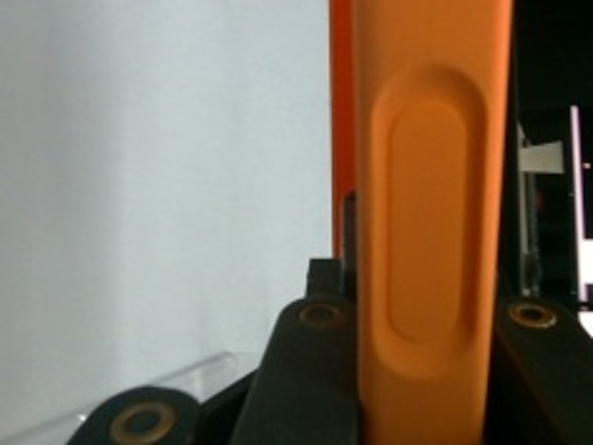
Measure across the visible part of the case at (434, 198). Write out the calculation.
Actual size ≈ 1.3 cm
Edge pixels: (360, 198), (501, 198)
Size in the image = 501 - 360 = 141 px
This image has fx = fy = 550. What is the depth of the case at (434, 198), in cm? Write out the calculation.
Depth = focal length × actual size / size in the image = 550 × 1.3 / 141 = 5.1 cm
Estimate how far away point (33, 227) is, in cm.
17.7
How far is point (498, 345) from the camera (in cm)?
6.9
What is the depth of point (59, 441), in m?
0.182
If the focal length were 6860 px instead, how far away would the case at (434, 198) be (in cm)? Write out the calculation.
Depth = focal length × actual size / size in the image = 6860 × 1.3 / 141 = 63.2 cm
